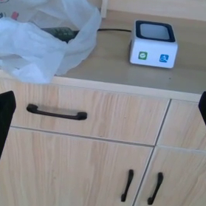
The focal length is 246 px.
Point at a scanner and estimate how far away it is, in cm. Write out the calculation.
Location: (155, 43)
Edges: (131, 41), (177, 47)
Size in pixels = √((177 - 131)² + (47 - 41)²) = 46 px
Physical size ≈ 9.3 cm
Distance from the camera = focal length · physical size / size in pixels = 246 · 9.3 / 46 = 49.7 cm
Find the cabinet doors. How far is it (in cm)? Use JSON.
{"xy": [139, 185], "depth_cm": 63.0}
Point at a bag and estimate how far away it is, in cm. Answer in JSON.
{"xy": [29, 26], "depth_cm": 41.6}
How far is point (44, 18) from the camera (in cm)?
63.6
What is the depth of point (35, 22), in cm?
63.7
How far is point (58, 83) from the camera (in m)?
0.461
